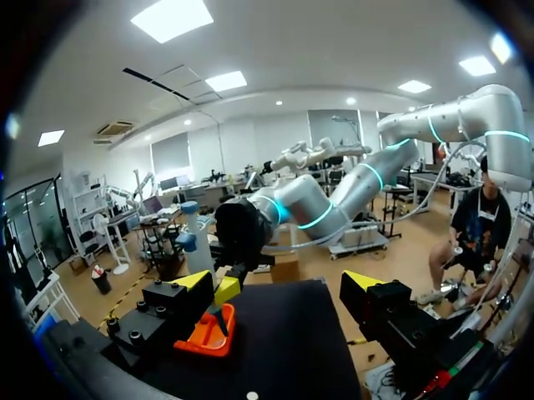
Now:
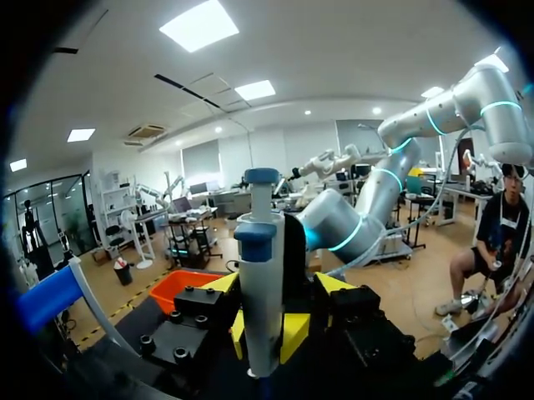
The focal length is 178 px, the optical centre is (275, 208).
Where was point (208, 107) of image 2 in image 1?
[177, 100]
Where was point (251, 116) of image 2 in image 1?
[221, 107]
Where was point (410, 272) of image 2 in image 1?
[387, 262]
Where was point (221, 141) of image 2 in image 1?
[190, 133]
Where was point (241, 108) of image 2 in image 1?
[211, 100]
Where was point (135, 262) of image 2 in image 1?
[111, 267]
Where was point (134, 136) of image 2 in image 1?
[103, 134]
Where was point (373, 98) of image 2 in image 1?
[347, 89]
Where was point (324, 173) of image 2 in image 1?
[297, 167]
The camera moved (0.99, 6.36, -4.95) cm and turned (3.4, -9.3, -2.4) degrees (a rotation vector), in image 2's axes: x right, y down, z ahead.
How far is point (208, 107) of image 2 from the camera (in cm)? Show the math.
Match in image 1: (177, 100)
Lens distortion: too large to triangulate
Estimated depth ≈ 293.0 cm
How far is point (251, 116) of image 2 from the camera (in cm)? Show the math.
Match in image 1: (221, 107)
Lens distortion: too large to triangulate
Estimated depth ≈ 371.8 cm
